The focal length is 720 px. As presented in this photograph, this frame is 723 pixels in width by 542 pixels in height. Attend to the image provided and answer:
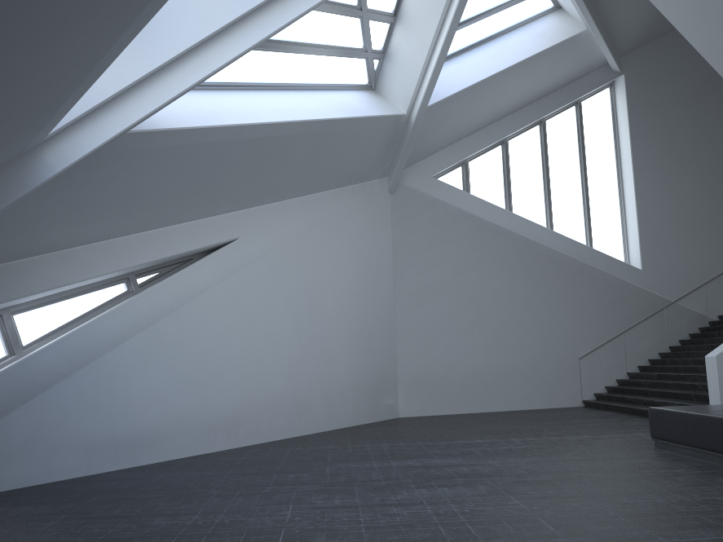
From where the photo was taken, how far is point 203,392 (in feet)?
38.4

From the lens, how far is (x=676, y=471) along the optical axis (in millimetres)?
8280

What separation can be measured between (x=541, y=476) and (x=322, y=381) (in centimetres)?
713

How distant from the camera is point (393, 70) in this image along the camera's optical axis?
16.1 m

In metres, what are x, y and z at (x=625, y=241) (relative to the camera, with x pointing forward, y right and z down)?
(21.09, 7.75, -0.86)

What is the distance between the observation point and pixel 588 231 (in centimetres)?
2071

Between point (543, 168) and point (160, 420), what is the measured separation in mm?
13728

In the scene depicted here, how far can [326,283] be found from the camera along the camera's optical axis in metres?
15.3

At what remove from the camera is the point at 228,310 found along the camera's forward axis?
12.4m

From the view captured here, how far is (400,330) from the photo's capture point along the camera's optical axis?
1796 centimetres

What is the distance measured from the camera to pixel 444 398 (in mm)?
18103

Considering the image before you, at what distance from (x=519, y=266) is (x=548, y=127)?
4.51m

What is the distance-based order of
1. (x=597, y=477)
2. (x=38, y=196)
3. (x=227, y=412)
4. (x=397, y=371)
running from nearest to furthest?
(x=597, y=477) → (x=38, y=196) → (x=227, y=412) → (x=397, y=371)

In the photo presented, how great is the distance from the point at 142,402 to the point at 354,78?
8.64 metres

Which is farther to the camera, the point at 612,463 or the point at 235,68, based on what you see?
the point at 235,68

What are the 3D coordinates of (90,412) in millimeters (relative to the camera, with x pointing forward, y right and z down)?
(9780, -3625, 1899)

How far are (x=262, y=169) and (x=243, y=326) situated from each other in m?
2.82

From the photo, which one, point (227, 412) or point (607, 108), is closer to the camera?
point (227, 412)

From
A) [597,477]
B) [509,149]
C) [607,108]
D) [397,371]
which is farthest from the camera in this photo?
[607,108]

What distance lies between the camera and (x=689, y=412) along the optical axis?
947 cm

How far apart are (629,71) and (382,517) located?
18.7m

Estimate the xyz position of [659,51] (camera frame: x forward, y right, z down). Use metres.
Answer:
(21.79, 9.10, -6.69)
